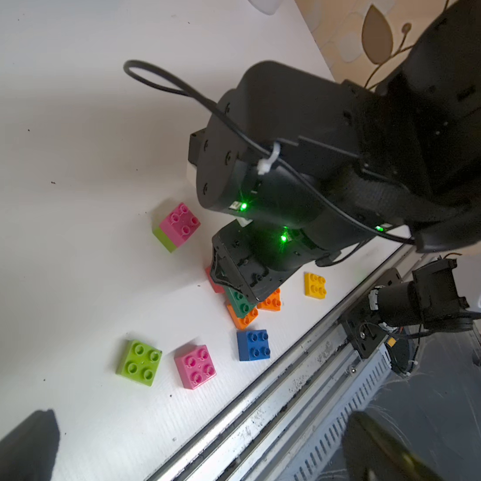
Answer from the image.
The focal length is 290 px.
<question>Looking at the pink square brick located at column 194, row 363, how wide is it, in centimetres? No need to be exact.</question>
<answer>3 centimetres.</answer>
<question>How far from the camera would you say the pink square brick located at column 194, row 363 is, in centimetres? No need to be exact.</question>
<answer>30 centimetres.</answer>
